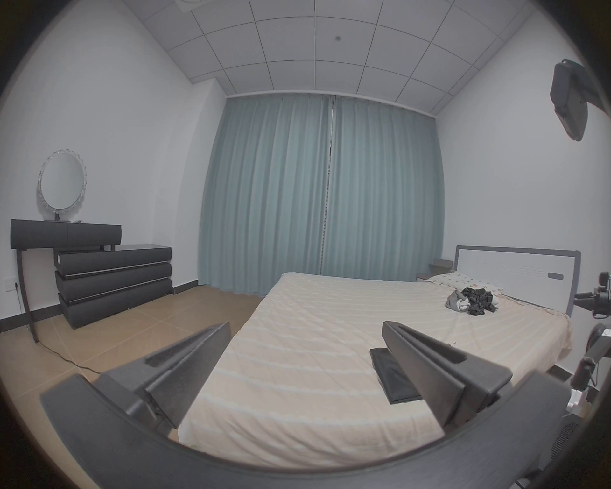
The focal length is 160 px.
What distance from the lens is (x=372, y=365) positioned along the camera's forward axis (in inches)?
15.11

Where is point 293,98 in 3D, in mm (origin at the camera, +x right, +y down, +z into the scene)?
(-152, -2113, 1911)

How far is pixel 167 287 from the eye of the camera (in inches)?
59.06

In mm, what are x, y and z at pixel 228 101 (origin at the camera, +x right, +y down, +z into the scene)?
(-1191, -2256, 1961)

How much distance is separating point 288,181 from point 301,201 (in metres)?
0.293

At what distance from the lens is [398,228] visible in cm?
188.6

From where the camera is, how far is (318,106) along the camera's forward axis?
189.7 cm

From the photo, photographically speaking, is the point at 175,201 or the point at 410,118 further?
the point at 410,118

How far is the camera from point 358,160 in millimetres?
1899

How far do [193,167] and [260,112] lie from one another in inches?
48.30

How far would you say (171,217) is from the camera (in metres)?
1.582

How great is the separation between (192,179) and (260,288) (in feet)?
5.376

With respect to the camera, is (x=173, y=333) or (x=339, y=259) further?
(x=339, y=259)

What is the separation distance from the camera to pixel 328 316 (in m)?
0.716

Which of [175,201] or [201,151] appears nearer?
[175,201]

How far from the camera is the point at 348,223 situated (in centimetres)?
193.1

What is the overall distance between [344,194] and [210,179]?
180.8 centimetres

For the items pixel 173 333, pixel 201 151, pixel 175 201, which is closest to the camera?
pixel 173 333

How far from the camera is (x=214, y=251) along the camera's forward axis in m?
2.047

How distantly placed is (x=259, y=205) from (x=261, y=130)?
1.079 metres

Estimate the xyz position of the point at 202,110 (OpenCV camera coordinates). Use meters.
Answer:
(-1.318, -1.733, 1.558)

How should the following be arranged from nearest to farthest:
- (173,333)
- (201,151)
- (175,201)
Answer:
1. (173,333)
2. (175,201)
3. (201,151)

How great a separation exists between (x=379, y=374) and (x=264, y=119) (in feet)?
8.958
